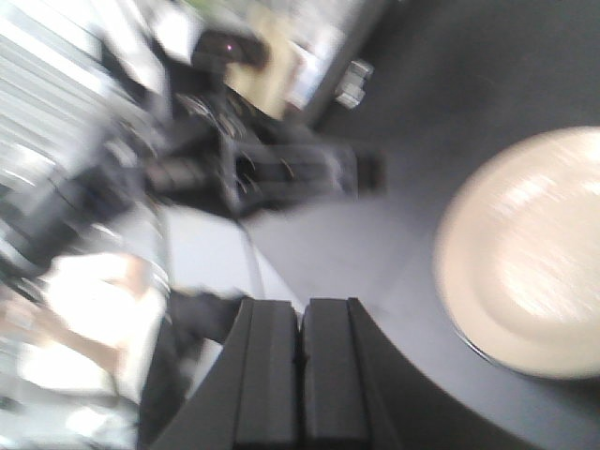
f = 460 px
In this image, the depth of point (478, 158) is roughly 58.0 cm.
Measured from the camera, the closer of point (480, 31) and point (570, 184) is point (570, 184).
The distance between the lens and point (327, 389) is 8.2 cm.
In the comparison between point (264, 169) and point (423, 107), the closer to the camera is point (264, 169).
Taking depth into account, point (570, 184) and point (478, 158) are 16.4 cm apart.
